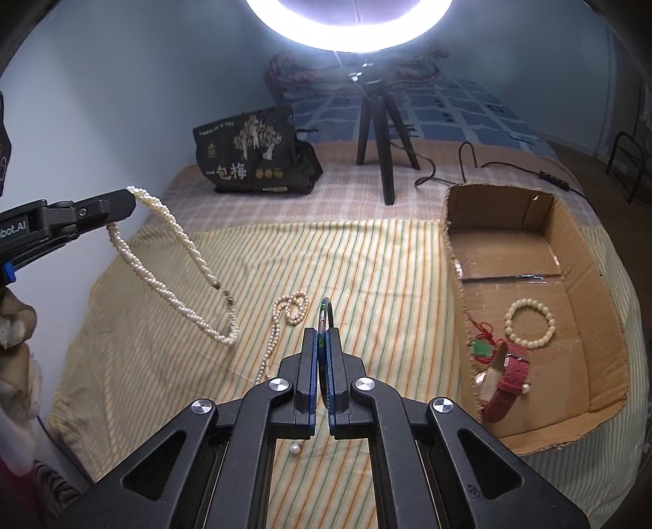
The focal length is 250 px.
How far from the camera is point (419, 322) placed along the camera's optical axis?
22.3 cm

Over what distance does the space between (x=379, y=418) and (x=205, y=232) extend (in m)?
0.392

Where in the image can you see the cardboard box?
[571, 227]

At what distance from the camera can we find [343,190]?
0.381 metres

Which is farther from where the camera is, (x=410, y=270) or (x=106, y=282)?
(x=106, y=282)

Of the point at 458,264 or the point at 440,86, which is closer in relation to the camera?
the point at 458,264

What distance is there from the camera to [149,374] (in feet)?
0.806

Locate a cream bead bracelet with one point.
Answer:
(530, 324)

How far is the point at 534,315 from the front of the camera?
18.5 cm

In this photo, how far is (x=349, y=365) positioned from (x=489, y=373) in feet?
0.503

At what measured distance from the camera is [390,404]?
0.066 meters

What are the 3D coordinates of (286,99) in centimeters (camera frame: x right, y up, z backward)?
(-15.6, 77.2, -93.4)

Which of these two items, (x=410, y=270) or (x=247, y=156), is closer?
(x=410, y=270)

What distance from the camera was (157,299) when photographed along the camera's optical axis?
1.045 feet

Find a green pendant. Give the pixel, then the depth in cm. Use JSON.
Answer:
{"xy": [479, 348], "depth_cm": 18.8}

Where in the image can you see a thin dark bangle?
(325,311)

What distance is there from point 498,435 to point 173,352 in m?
0.354

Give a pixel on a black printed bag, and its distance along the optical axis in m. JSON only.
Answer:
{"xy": [252, 158], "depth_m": 0.377}

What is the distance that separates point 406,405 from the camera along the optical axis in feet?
0.228

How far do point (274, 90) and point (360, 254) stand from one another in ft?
3.422

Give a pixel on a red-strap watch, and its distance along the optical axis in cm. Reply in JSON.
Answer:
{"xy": [507, 378], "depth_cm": 11.8}

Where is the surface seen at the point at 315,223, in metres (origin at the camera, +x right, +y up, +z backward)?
(-0.008, 0.063, -0.333)

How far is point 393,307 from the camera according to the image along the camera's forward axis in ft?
0.786
